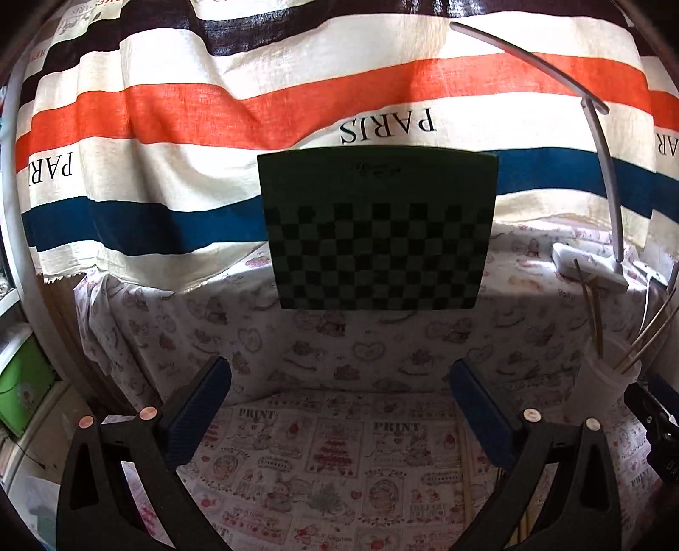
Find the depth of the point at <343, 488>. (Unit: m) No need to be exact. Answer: 0.19
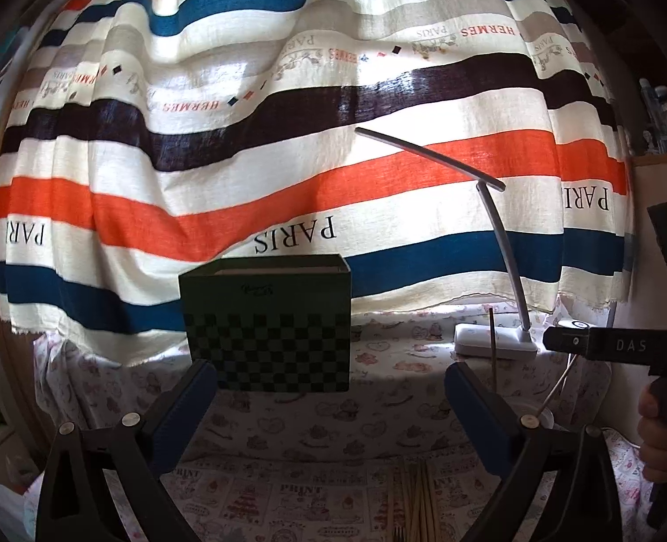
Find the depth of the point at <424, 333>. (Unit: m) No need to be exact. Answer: 0.40
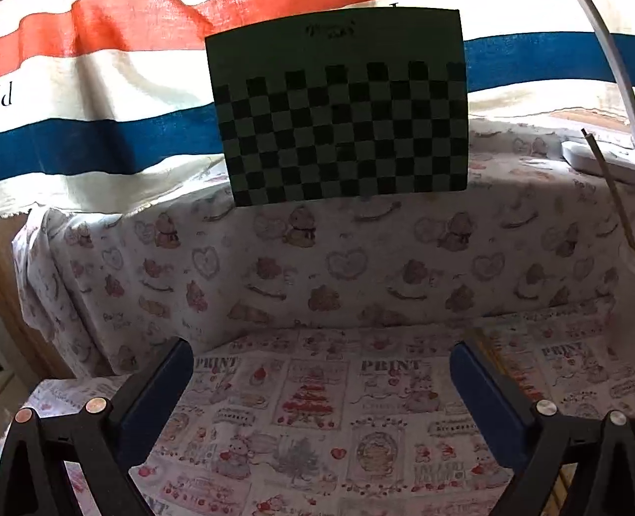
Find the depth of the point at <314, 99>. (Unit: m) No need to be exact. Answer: 0.18
